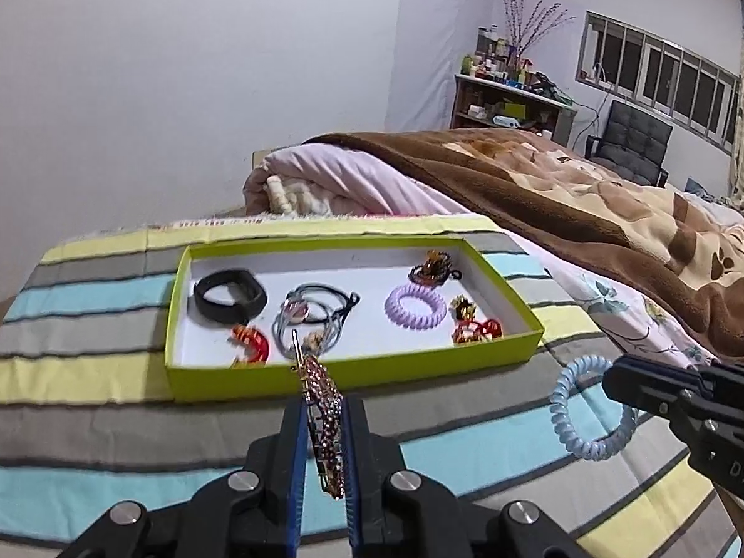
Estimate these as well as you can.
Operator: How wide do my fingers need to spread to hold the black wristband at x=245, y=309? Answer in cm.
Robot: 6 cm
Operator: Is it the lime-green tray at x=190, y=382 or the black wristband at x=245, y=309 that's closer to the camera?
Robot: The lime-green tray
